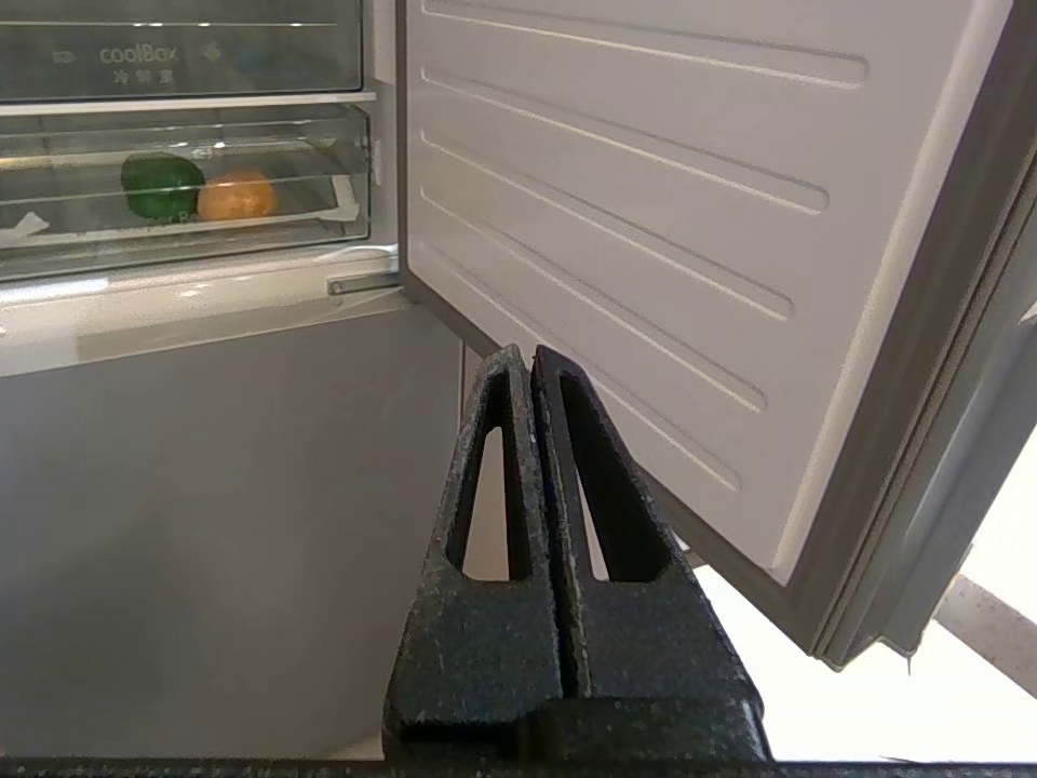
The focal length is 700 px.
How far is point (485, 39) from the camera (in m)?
0.52
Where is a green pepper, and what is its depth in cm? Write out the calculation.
Position in the image: (161, 179)
Endpoints: (153, 220), (168, 153)
Apparent span = sqrt((168 - 153)**2 + (220 - 153)**2) = 69 px
Real span ~ 6.9 cm
Distance from the camera = focal length * real span / apparent span = 700 * 6.9 / 69 = 70.0 cm
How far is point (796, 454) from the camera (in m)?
0.35
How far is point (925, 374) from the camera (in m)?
0.29
